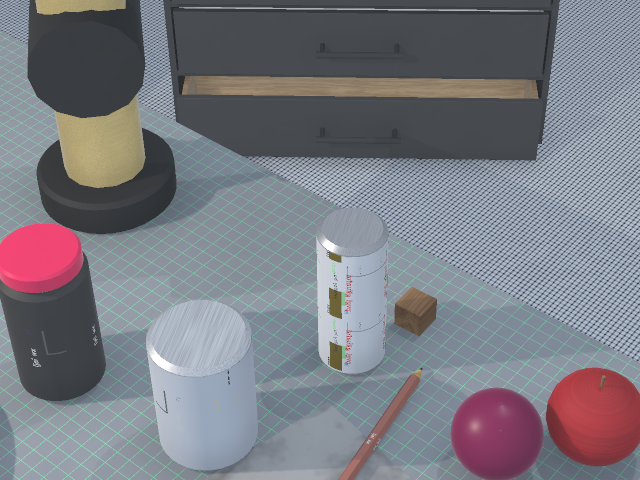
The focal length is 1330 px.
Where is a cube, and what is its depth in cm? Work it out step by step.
Location: (415, 311)
Edge pixels: (406, 328), (424, 293)
Size in the image = √((424 - 406)² + (328 - 293)²) = 39 px
Real size ≈ 3.2 cm
Distance from the camera = focal length × real size / size in the image = 1330 × 3.2 / 39 = 109.1 cm
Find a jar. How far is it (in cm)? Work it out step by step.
Location: (51, 312)
Edge pixels: (34, 224), (65, 399)
Size in the image = √((65 - 34)² + (399 - 224)²) = 178 px
Real size ≈ 14.0 cm
Distance from the camera = focal length × real size / size in the image = 1330 × 14.0 / 178 = 104.6 cm
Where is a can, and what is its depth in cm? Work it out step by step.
Location: (203, 384)
Edge pixels: (195, 300), (210, 469)
Size in the image = √((210 - 195)² + (469 - 300)²) = 170 px
Real size ≈ 12.6 cm
Distance from the camera = focal length × real size / size in the image = 1330 × 12.6 / 170 = 98.6 cm
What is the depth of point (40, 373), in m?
0.999
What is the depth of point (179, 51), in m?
2.247
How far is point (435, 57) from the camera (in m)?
2.236
